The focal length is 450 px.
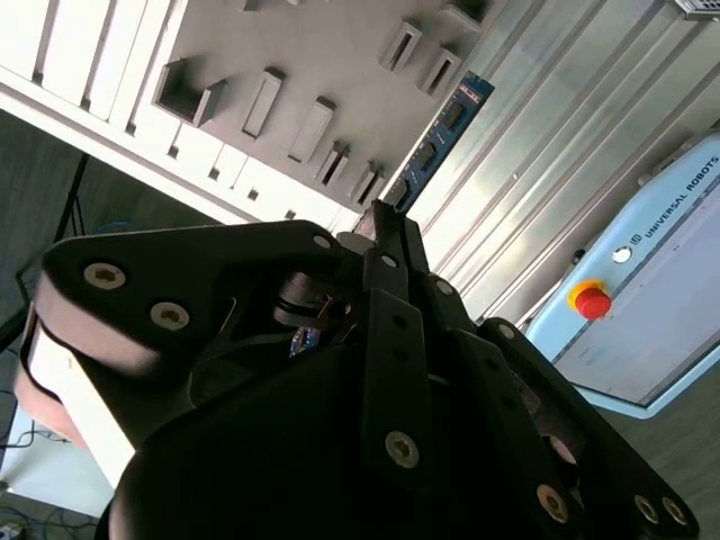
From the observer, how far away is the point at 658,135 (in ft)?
1.28

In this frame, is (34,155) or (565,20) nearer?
(565,20)

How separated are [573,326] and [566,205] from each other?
0.12 metres

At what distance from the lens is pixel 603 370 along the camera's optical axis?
48.6 centimetres

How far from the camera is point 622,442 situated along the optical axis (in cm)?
10.1

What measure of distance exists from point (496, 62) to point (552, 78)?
0.05 m

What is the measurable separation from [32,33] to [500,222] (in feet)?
1.42

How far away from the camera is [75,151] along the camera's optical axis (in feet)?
4.02

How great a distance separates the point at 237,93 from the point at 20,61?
181 millimetres

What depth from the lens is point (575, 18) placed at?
0.34m

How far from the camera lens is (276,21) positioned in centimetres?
34.1

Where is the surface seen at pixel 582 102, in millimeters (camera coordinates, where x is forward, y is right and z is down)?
(377, 191, -139)

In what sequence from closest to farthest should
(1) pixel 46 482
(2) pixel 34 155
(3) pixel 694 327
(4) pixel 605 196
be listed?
(4) pixel 605 196 → (3) pixel 694 327 → (2) pixel 34 155 → (1) pixel 46 482

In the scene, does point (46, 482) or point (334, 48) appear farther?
point (46, 482)

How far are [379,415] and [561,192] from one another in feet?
1.33

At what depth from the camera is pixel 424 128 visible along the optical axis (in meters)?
0.39

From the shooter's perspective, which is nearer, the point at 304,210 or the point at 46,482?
the point at 304,210

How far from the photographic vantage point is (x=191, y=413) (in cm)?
6.5

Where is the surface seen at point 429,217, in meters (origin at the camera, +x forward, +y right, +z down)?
(0.432, 0.068, -0.047)

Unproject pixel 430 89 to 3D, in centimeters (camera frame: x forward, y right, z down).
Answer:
(35.0, 5.6, -13.9)

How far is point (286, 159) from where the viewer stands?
0.39 meters

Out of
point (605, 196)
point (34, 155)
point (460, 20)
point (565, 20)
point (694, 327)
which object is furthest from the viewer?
point (34, 155)

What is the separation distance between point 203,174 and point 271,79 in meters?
0.12
